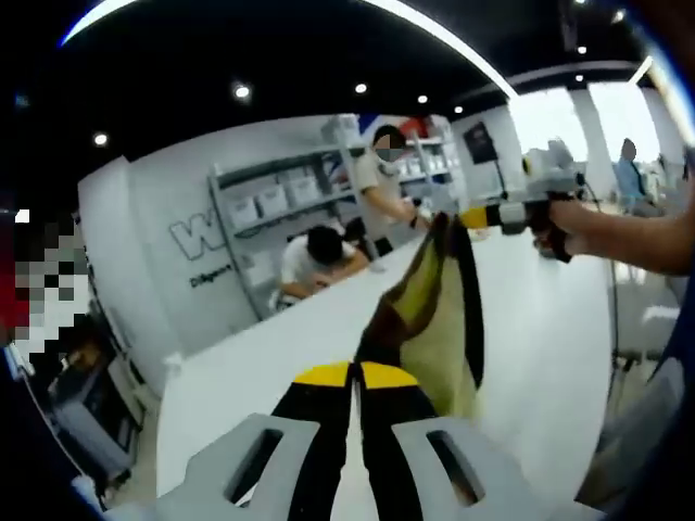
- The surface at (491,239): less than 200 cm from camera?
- yes
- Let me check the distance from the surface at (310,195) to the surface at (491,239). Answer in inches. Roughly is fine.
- About 73 in apart.
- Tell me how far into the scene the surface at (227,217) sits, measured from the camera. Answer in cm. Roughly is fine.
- 197 cm, roughly.
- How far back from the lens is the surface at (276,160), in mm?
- The surface at (276,160) sits about 2174 mm away.
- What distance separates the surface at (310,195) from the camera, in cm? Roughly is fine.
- That's 238 cm.
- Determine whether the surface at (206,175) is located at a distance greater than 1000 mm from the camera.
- yes
